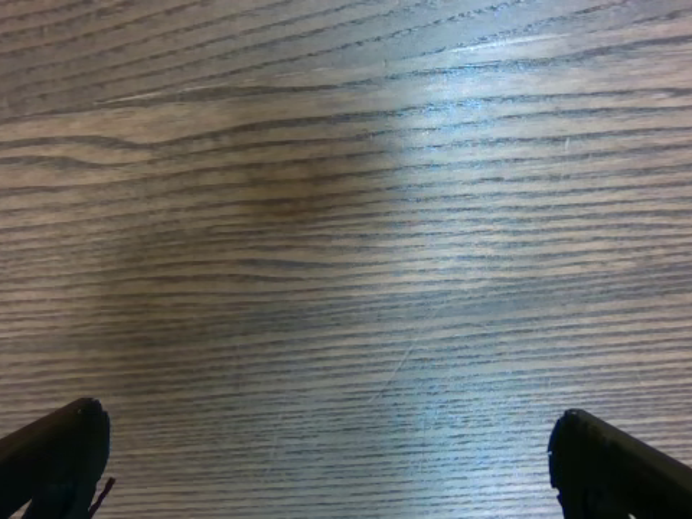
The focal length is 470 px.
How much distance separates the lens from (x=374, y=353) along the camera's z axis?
158mm

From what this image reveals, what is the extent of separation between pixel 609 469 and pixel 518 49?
0.368 feet

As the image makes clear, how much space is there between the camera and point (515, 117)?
14.0cm

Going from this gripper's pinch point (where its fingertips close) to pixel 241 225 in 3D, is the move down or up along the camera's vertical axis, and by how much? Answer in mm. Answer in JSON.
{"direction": "up", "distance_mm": 45}

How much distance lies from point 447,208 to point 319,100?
0.051 m

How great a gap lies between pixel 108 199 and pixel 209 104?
46 millimetres

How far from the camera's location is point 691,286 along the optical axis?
150 millimetres

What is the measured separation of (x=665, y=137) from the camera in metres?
0.140

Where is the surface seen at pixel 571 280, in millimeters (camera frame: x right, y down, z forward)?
(72, 7, 151)

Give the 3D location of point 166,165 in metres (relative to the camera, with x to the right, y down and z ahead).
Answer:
(-0.057, -0.030, 0.146)

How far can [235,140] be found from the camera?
5.68 inches

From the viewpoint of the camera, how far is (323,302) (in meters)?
0.155

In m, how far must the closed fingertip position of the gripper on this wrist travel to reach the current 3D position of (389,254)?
0.068

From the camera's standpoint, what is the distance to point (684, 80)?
0.449 feet

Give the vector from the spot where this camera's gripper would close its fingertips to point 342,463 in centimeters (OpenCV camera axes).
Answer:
(0.2, 3.9, 7.3)

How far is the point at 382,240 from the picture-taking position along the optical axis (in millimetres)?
150

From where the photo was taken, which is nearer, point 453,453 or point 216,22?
point 216,22

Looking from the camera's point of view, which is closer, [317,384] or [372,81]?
[372,81]

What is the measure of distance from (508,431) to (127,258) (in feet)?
0.467

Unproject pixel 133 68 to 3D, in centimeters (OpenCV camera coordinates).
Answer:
(-6.5, -5.8, 14.0)

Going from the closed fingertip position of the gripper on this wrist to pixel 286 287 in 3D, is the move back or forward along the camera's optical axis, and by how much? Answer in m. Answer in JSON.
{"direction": "forward", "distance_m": 0.059}

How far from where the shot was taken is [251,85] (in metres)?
0.141

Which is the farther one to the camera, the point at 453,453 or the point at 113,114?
the point at 453,453

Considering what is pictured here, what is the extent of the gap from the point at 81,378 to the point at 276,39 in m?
0.133
